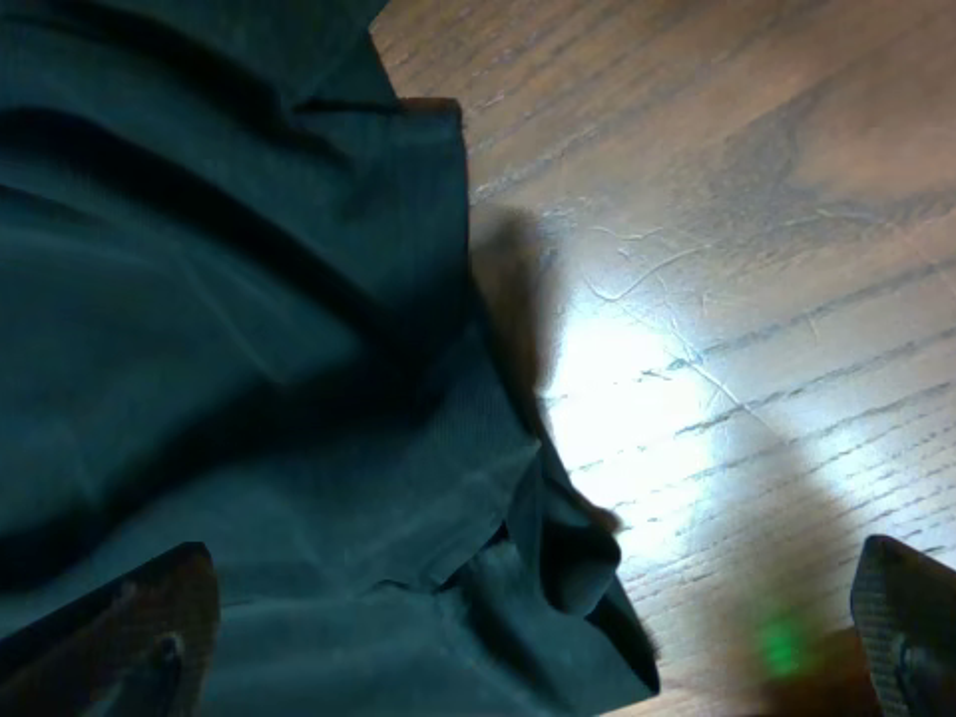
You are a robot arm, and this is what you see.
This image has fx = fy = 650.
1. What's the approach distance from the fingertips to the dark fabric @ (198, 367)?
~120mm
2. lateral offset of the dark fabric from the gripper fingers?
left 111mm
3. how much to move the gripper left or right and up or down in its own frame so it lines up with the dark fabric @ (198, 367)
left 111mm, then down 21mm
